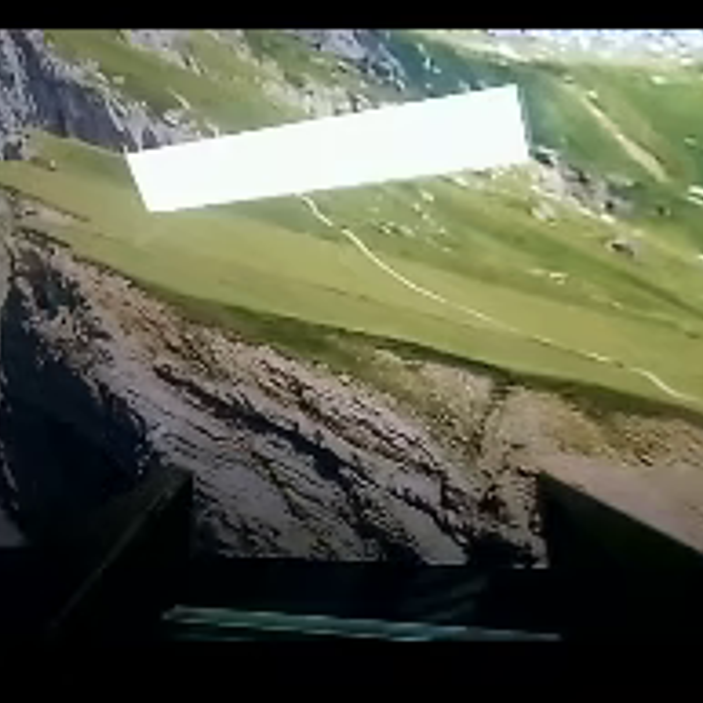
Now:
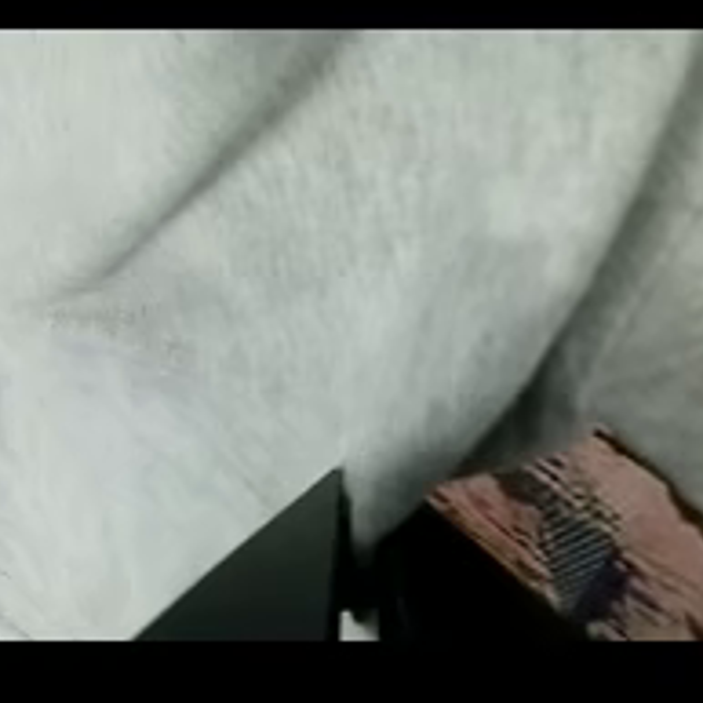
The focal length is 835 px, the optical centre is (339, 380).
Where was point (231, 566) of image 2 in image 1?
on the gripper
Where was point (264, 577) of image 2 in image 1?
on the gripper
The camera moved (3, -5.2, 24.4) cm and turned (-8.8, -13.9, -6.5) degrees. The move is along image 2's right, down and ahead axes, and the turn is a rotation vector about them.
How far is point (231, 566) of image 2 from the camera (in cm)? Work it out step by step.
Match in image 1: it moves with the camera, so can't triangulate
Estimated depth ≈ 11.5 cm
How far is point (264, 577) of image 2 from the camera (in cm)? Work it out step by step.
Match in image 1: it moves with the camera, so can't triangulate
Estimated depth ≈ 11.3 cm
